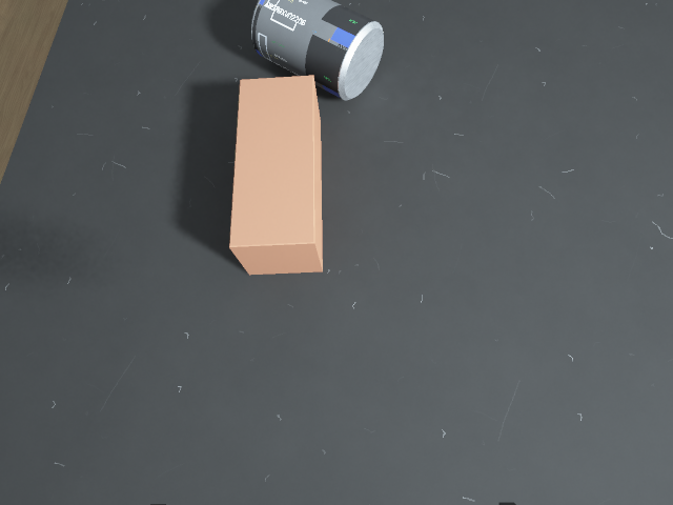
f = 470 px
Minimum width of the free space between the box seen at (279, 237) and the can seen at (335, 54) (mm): 18 mm
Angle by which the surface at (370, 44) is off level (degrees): 90°
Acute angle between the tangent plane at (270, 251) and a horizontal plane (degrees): 90°
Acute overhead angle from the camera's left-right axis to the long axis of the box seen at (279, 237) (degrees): 89°
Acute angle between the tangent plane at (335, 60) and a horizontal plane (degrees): 50°
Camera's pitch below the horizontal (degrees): 69°
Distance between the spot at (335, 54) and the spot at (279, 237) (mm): 179 mm
